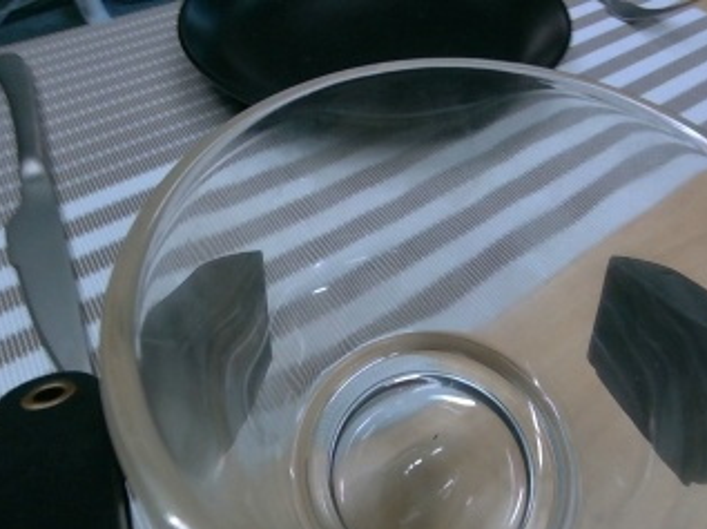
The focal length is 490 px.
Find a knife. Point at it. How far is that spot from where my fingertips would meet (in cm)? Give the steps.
Where the fingertips would meet: pixel (427, 300), depth: about 11.4 cm
Knife: pixel (32, 224), depth: about 20.1 cm
Ahead = object depth - fingertip depth = 20.1 - 11.4 = 8.7 cm
Right of the fingertips: about -15.8 cm
Down from the fingertips: about -2.6 cm
Distance = sqrt(ahead^2 + right^2 + down^2) = sqrt(8.7^2 + (-15.8)^2 + (-2.6)^2) = 18.2 cm
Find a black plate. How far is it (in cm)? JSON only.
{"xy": [360, 34], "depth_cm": 28.7}
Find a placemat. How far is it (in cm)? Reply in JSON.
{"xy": [139, 135], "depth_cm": 23.8}
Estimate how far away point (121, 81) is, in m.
0.26
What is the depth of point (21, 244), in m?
0.20
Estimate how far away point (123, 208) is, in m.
0.21
